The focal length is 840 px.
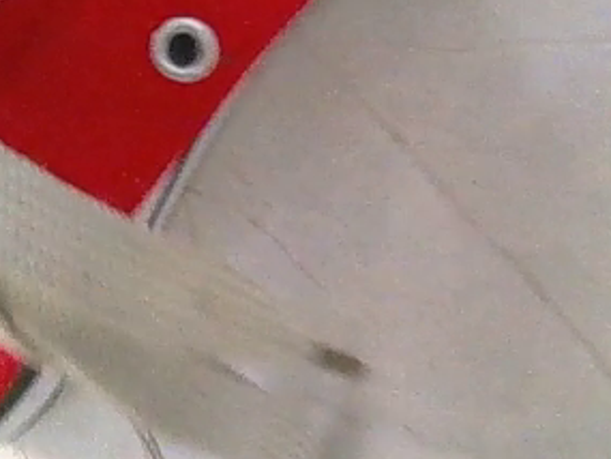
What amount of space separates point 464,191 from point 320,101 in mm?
29

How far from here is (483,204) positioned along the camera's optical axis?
0.137 metres

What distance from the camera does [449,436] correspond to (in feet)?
0.468

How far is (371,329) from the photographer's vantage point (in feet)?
0.475

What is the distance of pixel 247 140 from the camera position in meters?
0.148

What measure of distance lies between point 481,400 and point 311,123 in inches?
2.14

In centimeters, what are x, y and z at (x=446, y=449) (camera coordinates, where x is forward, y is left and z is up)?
(14.3, -2.4, -3.7)

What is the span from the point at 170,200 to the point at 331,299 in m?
0.034

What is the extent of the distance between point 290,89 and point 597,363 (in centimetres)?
6.7

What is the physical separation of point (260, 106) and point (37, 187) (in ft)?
0.212

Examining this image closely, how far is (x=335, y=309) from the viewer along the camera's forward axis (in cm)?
14.7

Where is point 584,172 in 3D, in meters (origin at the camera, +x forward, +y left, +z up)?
(0.131, -0.043, 0.009)

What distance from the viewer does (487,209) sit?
0.448 feet

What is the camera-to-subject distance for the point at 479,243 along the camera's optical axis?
137mm

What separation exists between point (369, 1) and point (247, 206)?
0.136 ft

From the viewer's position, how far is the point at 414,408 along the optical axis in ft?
0.473

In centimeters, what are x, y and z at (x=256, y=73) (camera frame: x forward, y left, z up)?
(14.6, 0.9, 2.7)

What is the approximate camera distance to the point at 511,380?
0.138 metres
